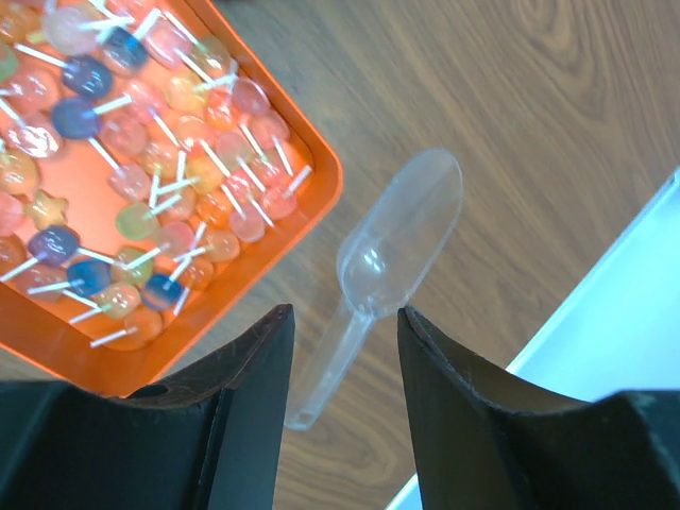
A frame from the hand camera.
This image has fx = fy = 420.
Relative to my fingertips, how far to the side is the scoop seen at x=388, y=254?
3.2 cm right

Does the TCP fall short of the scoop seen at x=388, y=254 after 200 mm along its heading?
No

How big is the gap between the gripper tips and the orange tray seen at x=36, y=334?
17.8 cm

